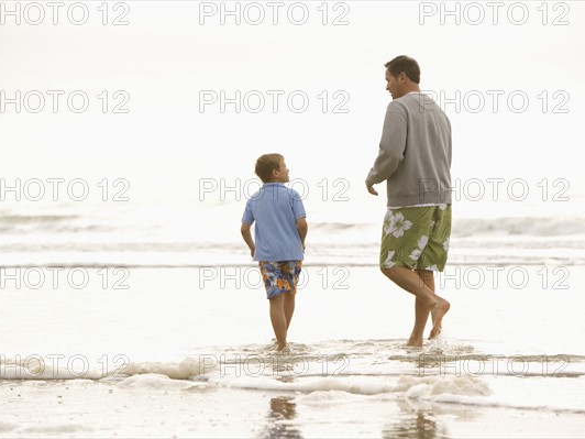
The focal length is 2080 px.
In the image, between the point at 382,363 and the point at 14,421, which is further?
the point at 382,363

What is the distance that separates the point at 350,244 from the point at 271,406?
38003mm

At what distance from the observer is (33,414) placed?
901cm

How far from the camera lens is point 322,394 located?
965 centimetres

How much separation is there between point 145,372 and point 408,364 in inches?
59.7

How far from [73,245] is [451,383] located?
37909mm

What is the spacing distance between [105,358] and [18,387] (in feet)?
7.27

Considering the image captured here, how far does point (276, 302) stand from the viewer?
1409 centimetres

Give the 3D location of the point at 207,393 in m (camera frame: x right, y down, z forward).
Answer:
(-0.42, 0.85, 10.17)

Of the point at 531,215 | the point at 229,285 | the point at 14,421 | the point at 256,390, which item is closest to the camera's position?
the point at 14,421

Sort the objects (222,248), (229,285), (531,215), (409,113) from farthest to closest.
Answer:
(531,215)
(222,248)
(229,285)
(409,113)

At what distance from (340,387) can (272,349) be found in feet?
12.2

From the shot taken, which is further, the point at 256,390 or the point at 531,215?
the point at 531,215

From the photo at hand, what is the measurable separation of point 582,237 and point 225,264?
17.0 m

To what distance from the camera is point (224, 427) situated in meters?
8.43

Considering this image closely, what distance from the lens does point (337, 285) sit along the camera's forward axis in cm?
2443

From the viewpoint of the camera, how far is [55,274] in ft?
95.0

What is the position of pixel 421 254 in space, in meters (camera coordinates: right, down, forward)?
(0.83, 0.23, 13.33)

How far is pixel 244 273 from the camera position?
2990 cm

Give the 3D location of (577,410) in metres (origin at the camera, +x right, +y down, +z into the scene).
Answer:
(1.22, 0.82, 8.86)

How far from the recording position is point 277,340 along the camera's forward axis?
1390 centimetres

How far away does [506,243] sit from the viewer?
154 ft

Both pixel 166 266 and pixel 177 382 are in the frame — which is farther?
pixel 166 266
